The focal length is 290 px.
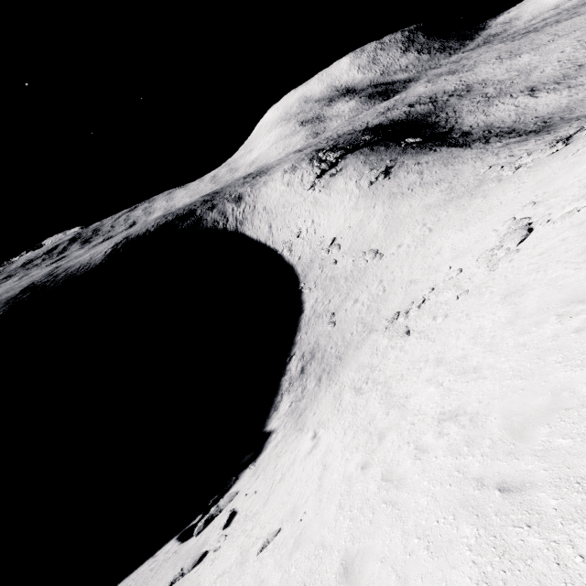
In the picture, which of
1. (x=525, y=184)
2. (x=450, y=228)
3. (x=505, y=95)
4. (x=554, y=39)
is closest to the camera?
(x=525, y=184)

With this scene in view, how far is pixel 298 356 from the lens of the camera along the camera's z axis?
2947 cm

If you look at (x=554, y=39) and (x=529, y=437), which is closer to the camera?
(x=529, y=437)

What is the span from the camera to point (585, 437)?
13.8 ft

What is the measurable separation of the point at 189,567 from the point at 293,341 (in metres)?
22.4

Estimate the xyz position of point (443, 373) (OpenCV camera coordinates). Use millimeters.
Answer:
(5406, 2875, 10516)

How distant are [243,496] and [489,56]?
114m

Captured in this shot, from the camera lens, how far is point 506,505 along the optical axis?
4.27 m

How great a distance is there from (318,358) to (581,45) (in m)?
77.5

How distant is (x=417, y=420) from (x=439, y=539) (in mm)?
4574

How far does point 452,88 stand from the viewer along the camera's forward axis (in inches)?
2943

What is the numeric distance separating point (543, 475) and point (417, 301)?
18.1 metres

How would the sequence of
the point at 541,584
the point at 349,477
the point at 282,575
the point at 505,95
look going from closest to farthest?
the point at 541,584
the point at 282,575
the point at 349,477
the point at 505,95

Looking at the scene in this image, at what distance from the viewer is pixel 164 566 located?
12.9 meters

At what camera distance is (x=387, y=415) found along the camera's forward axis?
37.8 feet

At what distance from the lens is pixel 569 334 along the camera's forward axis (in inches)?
257

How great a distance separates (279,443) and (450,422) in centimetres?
1289

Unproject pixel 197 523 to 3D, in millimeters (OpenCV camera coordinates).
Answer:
(-4942, 11893, 15133)

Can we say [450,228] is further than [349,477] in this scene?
Yes

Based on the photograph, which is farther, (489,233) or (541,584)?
(489,233)

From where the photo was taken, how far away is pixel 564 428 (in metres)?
4.60

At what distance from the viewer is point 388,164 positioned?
48.8m

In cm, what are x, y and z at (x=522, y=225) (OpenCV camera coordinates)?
(1213, -356, 1549)
